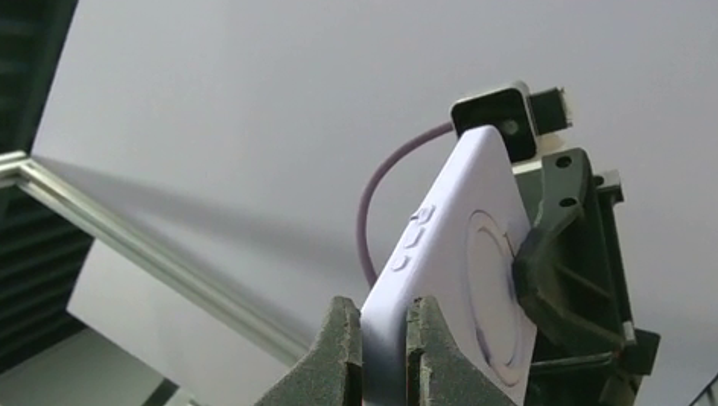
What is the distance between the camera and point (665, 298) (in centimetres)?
71.4

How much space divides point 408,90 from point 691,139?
0.307 meters

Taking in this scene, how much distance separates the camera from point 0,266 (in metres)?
3.173

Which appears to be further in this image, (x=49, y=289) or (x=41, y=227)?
(x=49, y=289)

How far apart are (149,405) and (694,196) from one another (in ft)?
3.493

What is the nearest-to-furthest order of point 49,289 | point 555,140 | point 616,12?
point 555,140 → point 616,12 → point 49,289

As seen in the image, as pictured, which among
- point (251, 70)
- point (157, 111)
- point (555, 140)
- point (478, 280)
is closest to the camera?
point (478, 280)

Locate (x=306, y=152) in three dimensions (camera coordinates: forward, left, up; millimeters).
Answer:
(821, 63, 60)

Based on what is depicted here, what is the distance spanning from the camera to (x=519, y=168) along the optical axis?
34.0 centimetres

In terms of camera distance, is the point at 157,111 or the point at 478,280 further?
the point at 157,111

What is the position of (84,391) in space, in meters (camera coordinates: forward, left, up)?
(3.578, 1.480, -1.021)

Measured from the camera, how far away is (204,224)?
2.949ft

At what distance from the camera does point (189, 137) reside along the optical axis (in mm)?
874

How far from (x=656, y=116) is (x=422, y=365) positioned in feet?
2.160

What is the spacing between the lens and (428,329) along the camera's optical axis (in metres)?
0.117

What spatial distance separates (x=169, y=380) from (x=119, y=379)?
2.639 meters

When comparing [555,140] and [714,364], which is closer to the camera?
[555,140]

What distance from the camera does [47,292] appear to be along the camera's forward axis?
11.697ft

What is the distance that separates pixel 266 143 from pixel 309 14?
16.5 centimetres

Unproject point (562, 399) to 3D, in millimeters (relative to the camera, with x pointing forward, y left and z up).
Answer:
(391, -124, -120)

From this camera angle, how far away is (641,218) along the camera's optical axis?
70.2cm

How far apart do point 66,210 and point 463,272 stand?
88.0cm

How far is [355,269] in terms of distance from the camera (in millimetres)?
838
